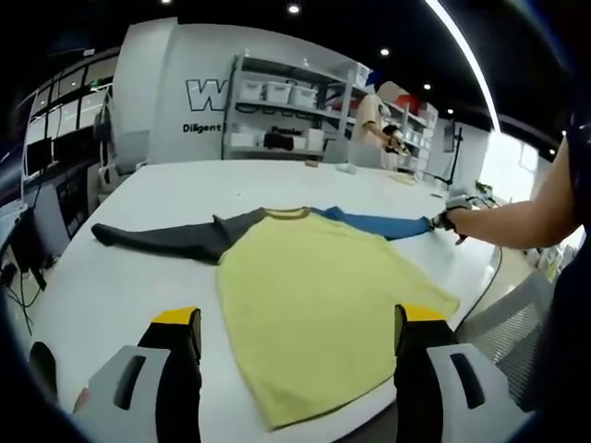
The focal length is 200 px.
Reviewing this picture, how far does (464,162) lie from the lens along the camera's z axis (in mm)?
3610

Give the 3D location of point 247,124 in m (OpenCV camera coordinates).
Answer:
(-0.730, -1.339, 2.402)

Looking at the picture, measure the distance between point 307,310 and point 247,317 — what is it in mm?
77

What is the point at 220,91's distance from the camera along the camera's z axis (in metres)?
2.006

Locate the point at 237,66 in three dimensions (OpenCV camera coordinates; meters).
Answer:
(-0.649, -1.612, 1.500)

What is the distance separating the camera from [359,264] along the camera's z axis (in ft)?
1.105

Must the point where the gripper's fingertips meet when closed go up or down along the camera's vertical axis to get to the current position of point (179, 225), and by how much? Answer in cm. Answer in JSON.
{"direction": "up", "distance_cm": 4.1}

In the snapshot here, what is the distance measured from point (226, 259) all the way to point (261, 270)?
0.204ft

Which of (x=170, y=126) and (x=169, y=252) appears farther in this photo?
(x=170, y=126)

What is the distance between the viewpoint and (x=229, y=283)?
0.255 m

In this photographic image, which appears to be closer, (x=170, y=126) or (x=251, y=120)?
(x=170, y=126)

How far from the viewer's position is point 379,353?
0.595 feet

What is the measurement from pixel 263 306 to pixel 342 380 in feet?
0.436

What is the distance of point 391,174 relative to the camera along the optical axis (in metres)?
1.425

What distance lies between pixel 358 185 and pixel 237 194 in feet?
1.914

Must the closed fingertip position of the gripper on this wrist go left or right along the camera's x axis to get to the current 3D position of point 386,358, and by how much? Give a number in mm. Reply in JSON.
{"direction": "right", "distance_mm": 105}

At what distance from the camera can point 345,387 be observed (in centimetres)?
14.2

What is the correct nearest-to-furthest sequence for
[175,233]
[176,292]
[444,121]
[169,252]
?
[176,292], [169,252], [175,233], [444,121]

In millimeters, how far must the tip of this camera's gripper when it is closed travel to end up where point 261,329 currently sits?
114

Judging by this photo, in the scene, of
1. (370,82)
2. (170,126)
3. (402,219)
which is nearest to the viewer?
(402,219)

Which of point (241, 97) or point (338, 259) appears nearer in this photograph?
point (338, 259)

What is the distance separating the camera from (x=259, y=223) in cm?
41.6

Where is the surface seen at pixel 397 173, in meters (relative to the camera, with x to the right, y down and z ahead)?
(0.881, -0.427, 1.583)

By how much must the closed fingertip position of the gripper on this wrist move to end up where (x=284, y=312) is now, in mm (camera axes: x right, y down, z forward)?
(-16, 64, 103)

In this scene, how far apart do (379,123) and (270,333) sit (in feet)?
6.005

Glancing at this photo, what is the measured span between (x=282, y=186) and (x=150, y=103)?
7.063 ft

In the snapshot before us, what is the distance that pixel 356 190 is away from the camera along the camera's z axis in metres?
0.818
